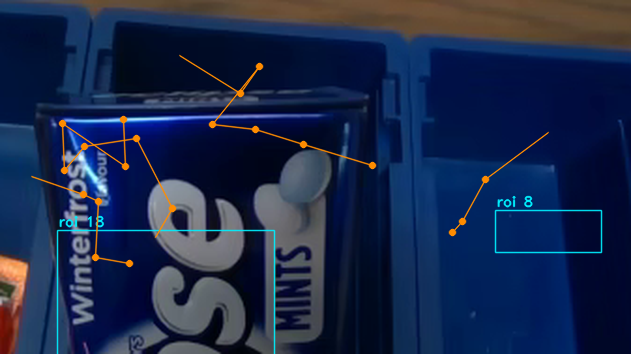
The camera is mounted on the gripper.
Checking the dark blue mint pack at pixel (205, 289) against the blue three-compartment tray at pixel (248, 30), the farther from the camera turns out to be the blue three-compartment tray.
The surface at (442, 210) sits two hundred seventy millimetres from the camera.
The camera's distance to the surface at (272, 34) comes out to one hundred ninety-five millimetres.
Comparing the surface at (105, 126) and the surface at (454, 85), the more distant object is the surface at (454, 85).
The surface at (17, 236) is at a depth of two hundred thirty-two millimetres.
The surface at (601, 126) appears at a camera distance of two hundred forty-eight millimetres.
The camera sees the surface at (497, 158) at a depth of two hundred seventy-seven millimetres.
